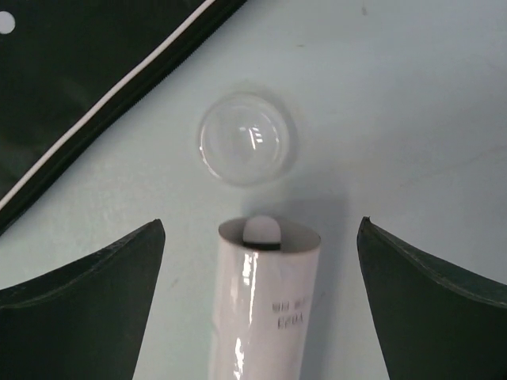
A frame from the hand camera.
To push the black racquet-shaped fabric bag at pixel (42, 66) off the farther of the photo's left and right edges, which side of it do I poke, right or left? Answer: Left
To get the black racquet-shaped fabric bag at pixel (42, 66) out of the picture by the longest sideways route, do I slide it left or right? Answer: Right
